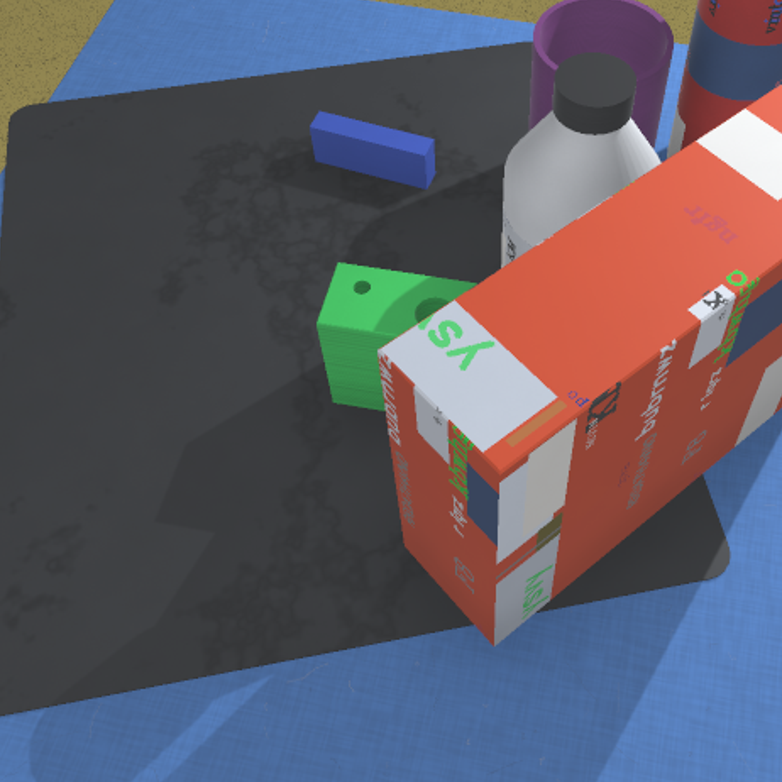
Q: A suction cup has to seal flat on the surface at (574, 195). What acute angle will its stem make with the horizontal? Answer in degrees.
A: 32
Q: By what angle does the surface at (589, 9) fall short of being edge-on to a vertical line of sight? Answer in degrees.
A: 0
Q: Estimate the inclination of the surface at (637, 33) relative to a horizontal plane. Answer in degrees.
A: 90
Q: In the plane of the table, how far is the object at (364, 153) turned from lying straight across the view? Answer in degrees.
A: 22
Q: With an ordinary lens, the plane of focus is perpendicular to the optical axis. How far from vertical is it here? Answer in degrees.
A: 56
